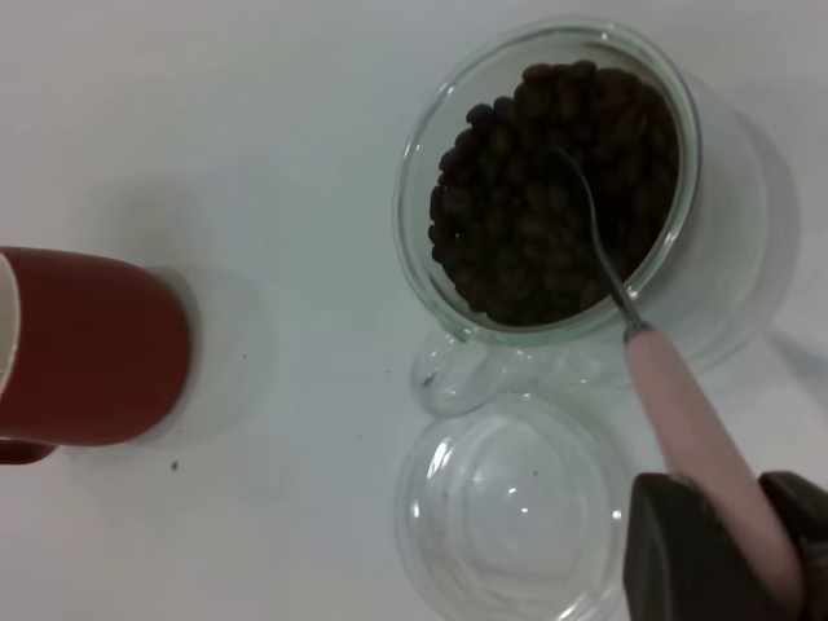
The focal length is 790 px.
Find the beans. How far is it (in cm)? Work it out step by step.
Pixel: (518, 220)
Edges: (480, 312), (628, 70)
Size in pixels = √((628 − 480)² + (312 − 70)²) = 284 px
Physical size ≈ 7.4 cm
Distance from the camera = focal length × physical size ÷ size in pixels = 790 × 7.4 ÷ 284 = 20.6 cm
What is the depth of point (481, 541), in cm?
28.7
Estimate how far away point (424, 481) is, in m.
0.304
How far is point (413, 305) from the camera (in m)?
0.319
